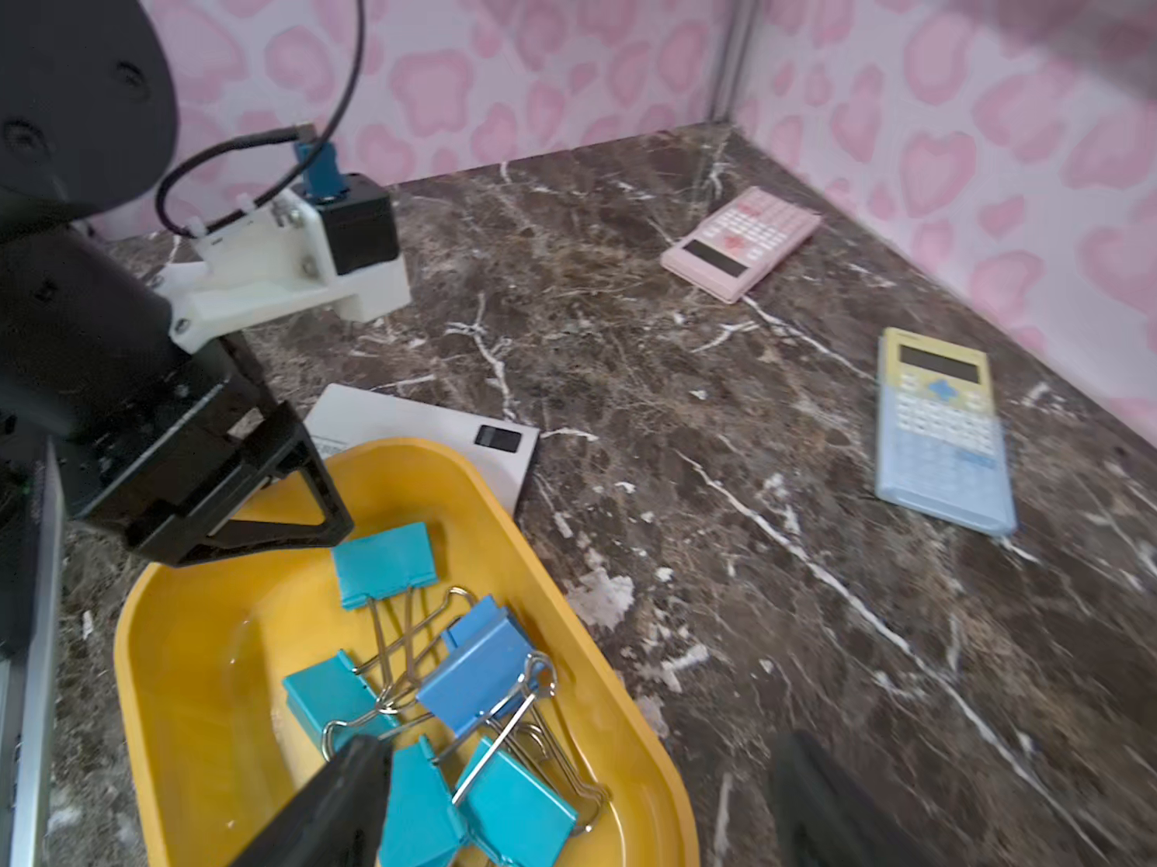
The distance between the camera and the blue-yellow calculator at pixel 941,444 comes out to 36.1 cm.
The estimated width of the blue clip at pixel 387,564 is 3.3 cm.
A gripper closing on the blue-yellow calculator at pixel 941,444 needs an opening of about 8.8 cm.
